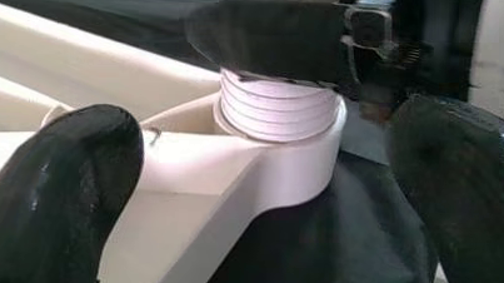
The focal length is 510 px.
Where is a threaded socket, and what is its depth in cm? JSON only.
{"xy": [280, 114], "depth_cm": 19.3}
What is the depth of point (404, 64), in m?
0.136
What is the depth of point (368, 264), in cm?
21.4
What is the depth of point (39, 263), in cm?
6.2
